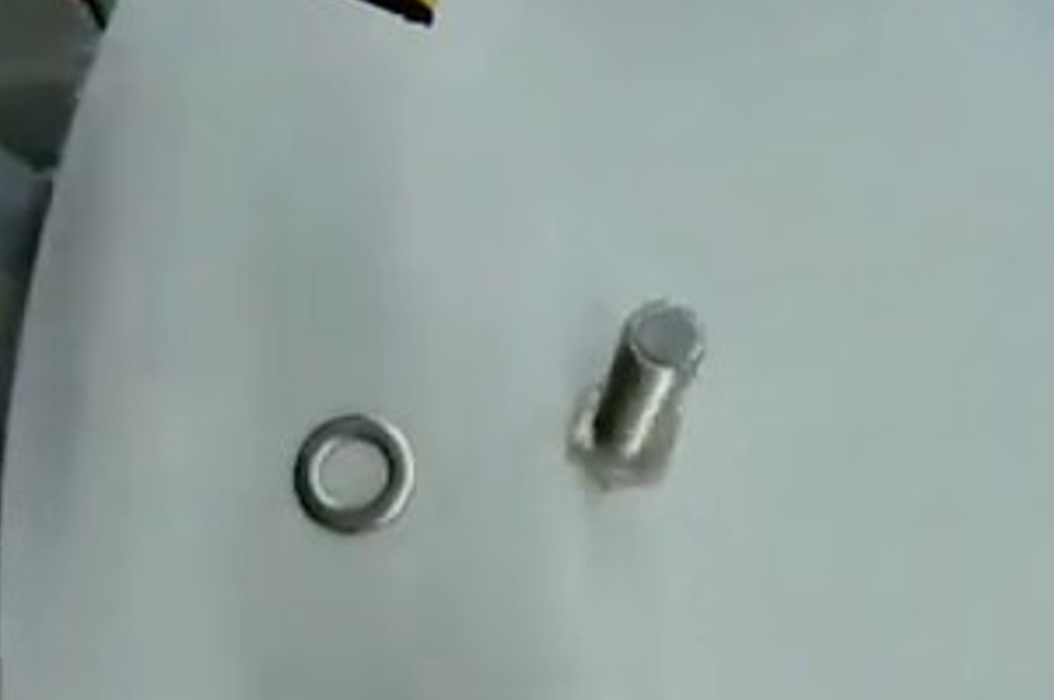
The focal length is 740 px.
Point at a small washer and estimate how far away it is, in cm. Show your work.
Pixel: (344, 432)
Endpoints: (353, 414), (353, 533)
Size in pixels = 533 - 414 = 119 px
True size ≈ 3.6 cm
Distance from the camera = focal length · true size / size in pixels = 740 · 3.6 / 119 = 22.4 cm
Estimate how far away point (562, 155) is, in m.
0.259
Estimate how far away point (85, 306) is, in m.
0.241
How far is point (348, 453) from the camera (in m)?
0.220
